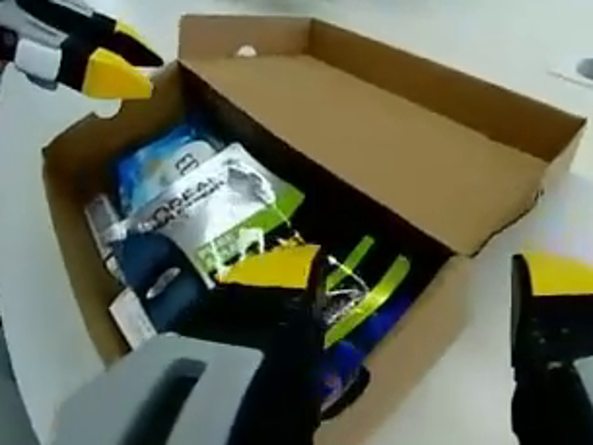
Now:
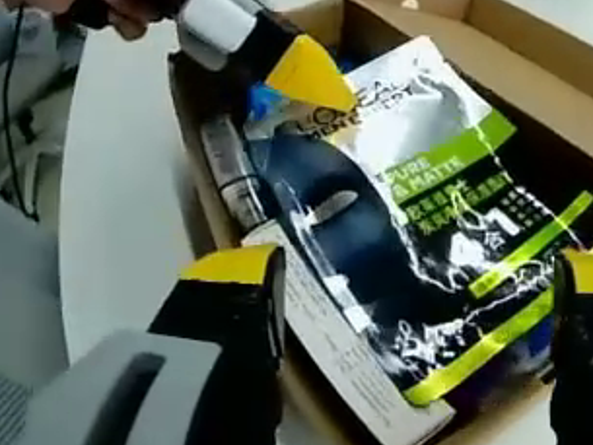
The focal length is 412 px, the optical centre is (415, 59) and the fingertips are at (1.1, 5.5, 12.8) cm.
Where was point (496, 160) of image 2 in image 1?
[289, 225]
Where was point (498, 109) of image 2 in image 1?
[292, 181]
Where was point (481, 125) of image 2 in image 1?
[276, 200]
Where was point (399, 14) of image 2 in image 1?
[234, 66]
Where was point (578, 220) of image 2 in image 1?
[361, 263]
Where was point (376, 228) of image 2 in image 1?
[194, 291]
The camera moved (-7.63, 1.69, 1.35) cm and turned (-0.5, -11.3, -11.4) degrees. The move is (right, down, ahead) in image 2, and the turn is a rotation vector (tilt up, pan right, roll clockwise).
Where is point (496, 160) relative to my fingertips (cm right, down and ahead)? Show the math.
Match in image 1: (289, 225)
Lens distortion: too large to triangulate
Depth by eye ≈ 18.9 cm
Right of the camera ≈ 3.9 cm
Down from the camera ≈ 4.8 cm
From the fingertips = (right, down, depth) − fingertips = (3.9, 4.8, 18.9) − (1.1, 5.5, 12.8) = (2.8, -0.7, 6.1) cm
Is that point where the fingertips would close? no
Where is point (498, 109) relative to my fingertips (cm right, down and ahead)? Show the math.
Match in image 1: (292, 181)
Lens distortion: small
Without the rotation = (292, 181) rotated by (0.5, 11.3, 11.4) degrees = (356, 154)
Disparity in x = 356 − 498 = -142 px
Pixels from centre = 356 − 415 = -59 px
Depth = (focal length × move right − pixels from centre × move ahead) / disparity = (412 × (-7.63) − (-59) × 1.35) / (-142) = (-3143.56 − (-79.65)) / (-142) = -3063.91 / (-142) = 21.6 cm
Right of the camera = (x − centre x) × depth / focal length = (498 − 415) × 21.6 / 412 = 4.4 cm
Down from the camera = (y − centre y) × depth / focal length = (109 − 59) × 21.6 / 412 = 2.6 cm
From the fingertips = (right, down, depth) − fingertips = (4.4, 2.6, 21.6) − (1.1, 5.5, 12.8) = (3.3, -2.9, 8.8) cm
Is that point where the fingertips would close? no
